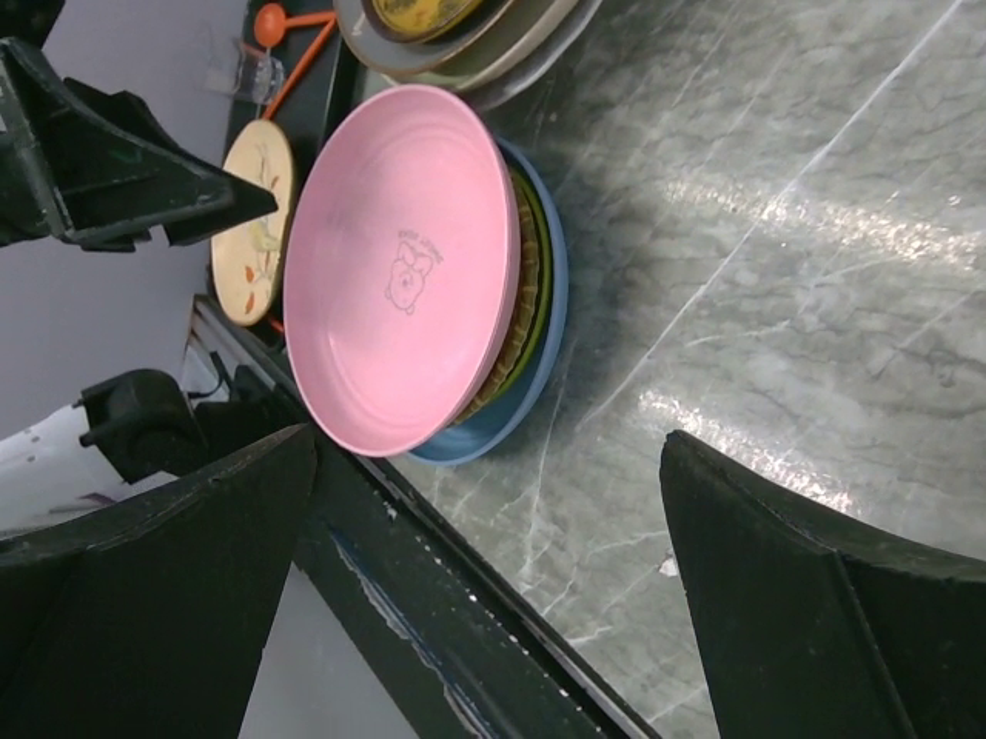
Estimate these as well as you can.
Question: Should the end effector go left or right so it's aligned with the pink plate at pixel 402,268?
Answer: Left.

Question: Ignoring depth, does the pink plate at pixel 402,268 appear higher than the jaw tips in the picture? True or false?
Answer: True.

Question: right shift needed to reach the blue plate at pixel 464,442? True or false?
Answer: false

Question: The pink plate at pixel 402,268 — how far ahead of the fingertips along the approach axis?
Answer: Still 0.184 meters.

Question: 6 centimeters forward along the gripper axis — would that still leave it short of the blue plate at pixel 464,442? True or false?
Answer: true

